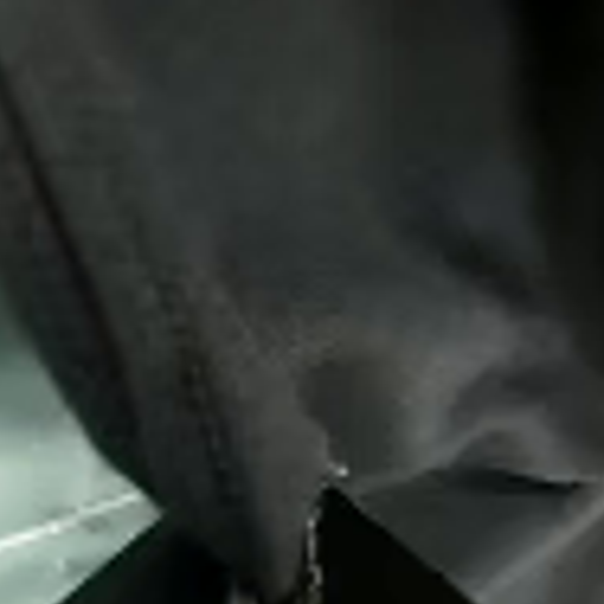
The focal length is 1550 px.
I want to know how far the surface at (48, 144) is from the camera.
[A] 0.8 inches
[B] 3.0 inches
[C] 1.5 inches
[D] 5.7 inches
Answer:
[D] 5.7 inches
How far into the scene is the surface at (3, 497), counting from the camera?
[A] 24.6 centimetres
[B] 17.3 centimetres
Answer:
[B] 17.3 centimetres
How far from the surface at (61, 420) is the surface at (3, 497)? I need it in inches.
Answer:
0.4 inches
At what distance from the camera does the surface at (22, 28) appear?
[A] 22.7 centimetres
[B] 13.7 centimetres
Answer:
[B] 13.7 centimetres
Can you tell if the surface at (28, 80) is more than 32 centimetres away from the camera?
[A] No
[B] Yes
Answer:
[A] No
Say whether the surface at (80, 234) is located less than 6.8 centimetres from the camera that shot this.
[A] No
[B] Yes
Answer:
[A] No
